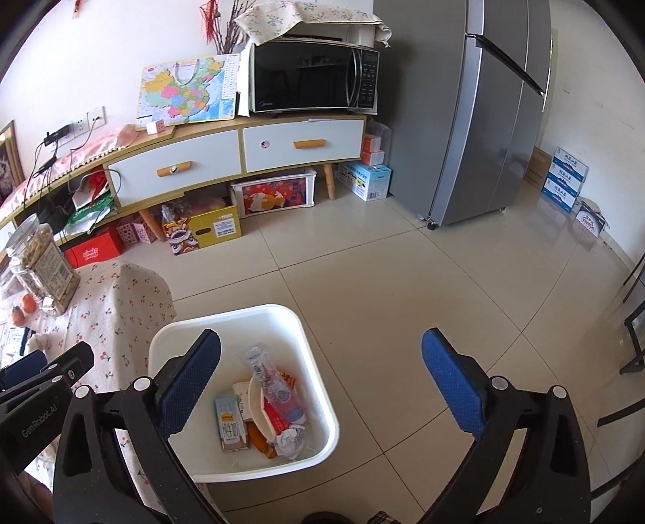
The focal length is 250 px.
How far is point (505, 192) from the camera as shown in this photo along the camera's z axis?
1.05m

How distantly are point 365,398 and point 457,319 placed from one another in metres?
0.37

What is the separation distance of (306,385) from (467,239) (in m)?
0.94

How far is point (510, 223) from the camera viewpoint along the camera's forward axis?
1106mm

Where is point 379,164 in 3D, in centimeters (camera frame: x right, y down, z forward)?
(26.4, -45.5, 106.8)

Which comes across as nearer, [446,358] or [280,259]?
[446,358]

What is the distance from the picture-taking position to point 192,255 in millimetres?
793

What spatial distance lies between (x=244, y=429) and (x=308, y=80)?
3.133 ft

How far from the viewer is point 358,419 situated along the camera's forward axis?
45.3 centimetres

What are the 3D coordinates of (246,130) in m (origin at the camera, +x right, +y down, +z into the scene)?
(-0.252, -0.436, 0.708)

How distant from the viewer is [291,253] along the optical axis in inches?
32.44

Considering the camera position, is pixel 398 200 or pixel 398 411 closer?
pixel 398 411

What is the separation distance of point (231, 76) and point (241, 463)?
3.769 ft

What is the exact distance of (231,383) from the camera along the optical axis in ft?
1.44

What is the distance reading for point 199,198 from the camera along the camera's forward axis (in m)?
0.90

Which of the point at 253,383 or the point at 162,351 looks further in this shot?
the point at 253,383

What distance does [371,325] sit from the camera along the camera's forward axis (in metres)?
0.64
